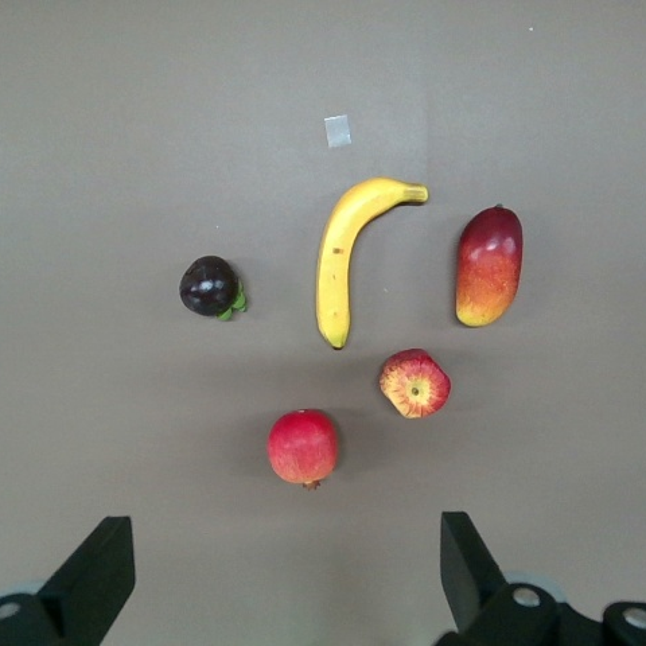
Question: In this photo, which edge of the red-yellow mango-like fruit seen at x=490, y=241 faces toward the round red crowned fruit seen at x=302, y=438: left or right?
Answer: Left.

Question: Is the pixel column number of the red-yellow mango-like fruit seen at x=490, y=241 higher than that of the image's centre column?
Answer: Yes.

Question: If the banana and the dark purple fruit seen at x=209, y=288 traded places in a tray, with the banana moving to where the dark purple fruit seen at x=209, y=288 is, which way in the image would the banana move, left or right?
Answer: Left.

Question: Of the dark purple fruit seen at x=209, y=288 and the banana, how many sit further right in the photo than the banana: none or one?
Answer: None.

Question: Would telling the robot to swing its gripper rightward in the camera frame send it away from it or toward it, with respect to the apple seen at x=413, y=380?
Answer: Toward it.

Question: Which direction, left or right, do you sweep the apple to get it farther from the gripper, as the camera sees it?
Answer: Right.

